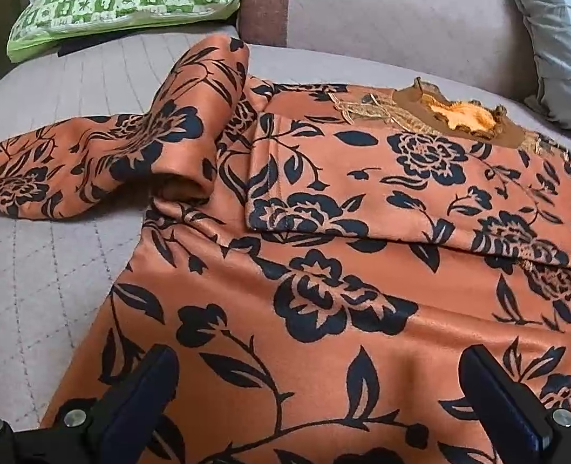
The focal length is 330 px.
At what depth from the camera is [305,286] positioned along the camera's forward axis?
0.157 m

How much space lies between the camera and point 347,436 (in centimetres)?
12.0

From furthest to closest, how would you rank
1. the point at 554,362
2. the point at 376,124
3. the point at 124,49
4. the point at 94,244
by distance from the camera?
1. the point at 124,49
2. the point at 376,124
3. the point at 94,244
4. the point at 554,362

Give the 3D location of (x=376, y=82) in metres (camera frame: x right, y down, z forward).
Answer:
(0.130, -0.222, 0.443)

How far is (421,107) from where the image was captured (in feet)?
1.060

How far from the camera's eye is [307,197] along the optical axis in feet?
0.712

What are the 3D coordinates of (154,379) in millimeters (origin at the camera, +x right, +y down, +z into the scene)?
(-41, 44, 89)

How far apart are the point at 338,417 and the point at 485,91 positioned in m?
0.589

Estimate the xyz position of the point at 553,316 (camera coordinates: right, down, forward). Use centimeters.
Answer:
(17.8, 5.5, 16.4)

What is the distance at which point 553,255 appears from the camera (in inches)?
7.81

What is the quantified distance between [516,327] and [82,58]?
0.681m

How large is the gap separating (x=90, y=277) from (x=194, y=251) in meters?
0.072

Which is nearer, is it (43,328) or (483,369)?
(483,369)

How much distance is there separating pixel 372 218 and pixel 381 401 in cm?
11.5

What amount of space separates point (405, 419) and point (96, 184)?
0.206 m

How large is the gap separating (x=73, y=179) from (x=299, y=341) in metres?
0.219

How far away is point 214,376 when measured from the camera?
0.454 feet

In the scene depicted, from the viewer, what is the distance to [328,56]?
0.497m

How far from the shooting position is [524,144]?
0.300 metres

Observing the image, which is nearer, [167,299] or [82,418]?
[82,418]

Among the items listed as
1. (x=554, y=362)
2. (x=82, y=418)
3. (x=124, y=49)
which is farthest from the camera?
(x=124, y=49)

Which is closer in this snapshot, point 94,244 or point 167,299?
point 167,299

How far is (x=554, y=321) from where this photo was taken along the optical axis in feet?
0.530
